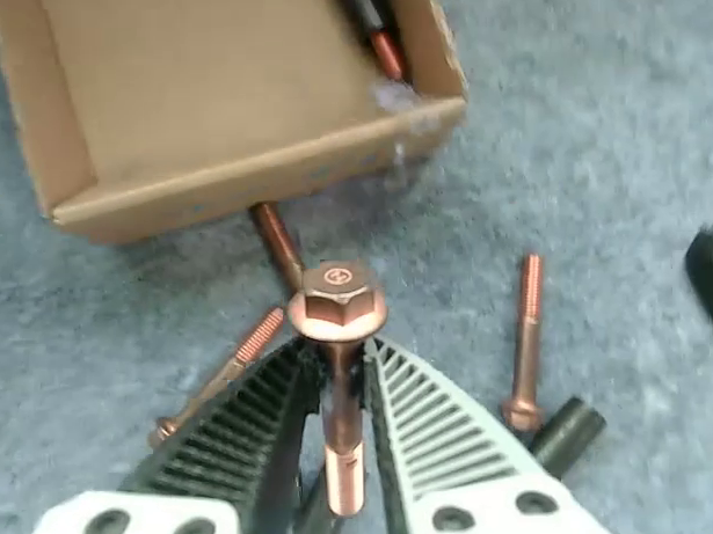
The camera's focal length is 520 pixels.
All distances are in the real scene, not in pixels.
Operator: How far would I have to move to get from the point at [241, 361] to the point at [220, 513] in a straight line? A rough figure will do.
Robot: 150 mm
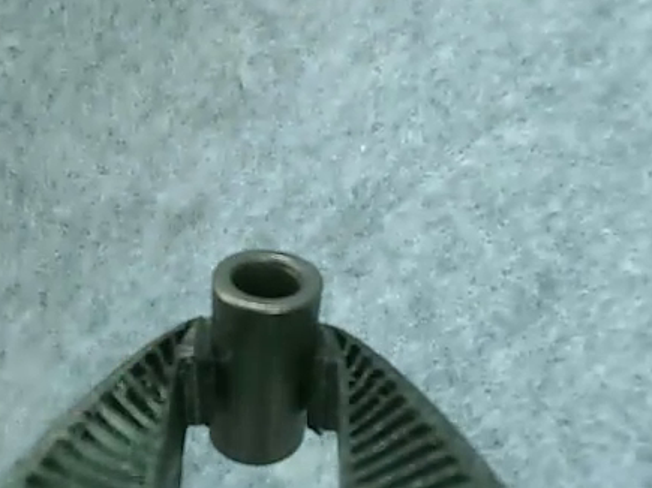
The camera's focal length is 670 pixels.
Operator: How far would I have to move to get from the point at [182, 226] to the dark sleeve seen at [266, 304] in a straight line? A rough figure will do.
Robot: 98 mm
